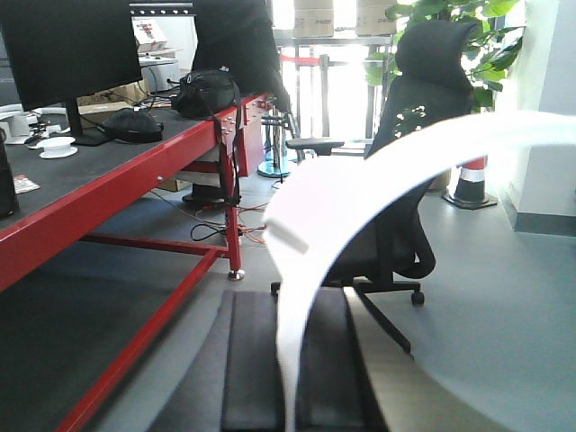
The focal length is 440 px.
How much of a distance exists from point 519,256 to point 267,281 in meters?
1.169

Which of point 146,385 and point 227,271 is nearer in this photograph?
point 146,385

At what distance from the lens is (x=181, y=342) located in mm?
1664

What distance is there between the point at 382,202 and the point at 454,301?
6.207 feet

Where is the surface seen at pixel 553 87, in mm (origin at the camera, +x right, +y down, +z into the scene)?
(1174, -509, 2002)

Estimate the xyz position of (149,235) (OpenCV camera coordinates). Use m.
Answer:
(-0.747, 0.180, 2.425)

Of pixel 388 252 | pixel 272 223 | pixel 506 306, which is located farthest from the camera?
pixel 506 306

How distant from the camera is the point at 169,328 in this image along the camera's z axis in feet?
5.713

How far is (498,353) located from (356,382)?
1.705 meters

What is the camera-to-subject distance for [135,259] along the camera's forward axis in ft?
7.297

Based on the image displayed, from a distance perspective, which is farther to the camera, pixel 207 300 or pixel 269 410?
pixel 207 300

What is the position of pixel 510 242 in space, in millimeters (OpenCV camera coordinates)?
(1089, 198, 2207)

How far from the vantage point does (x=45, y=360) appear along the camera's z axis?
1611mm

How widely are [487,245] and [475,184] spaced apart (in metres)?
0.499

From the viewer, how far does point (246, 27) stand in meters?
1.861

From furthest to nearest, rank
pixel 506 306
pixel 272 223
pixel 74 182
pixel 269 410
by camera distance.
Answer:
pixel 506 306 > pixel 74 182 > pixel 272 223 > pixel 269 410

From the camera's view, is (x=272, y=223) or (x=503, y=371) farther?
(x=503, y=371)

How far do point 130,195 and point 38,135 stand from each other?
535 millimetres

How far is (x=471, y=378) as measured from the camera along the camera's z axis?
145.9cm

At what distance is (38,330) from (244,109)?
47.63 inches

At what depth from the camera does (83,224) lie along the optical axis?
1061mm

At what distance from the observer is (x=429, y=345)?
1602mm

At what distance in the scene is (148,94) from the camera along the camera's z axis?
200.3 cm
